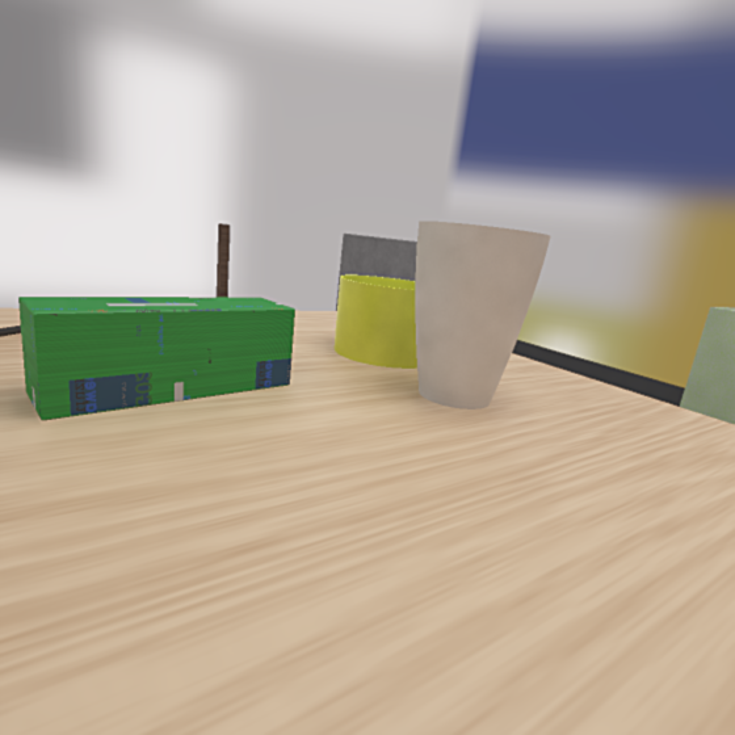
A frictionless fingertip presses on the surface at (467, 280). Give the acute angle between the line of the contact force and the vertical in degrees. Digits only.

84

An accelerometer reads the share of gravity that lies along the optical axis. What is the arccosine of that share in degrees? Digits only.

75

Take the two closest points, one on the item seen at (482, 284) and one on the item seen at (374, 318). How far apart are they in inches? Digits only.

1.2

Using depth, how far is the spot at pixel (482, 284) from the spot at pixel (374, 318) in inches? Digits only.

5.0

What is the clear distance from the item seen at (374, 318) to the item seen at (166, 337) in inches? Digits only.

3.5

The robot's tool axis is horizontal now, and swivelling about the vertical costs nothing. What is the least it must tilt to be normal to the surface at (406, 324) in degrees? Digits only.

0

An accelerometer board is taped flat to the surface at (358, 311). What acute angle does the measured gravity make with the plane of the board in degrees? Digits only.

0

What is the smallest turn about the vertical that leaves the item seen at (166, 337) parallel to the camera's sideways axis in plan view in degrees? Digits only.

42

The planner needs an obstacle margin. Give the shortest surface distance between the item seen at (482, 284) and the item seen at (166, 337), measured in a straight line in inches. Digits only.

3.3

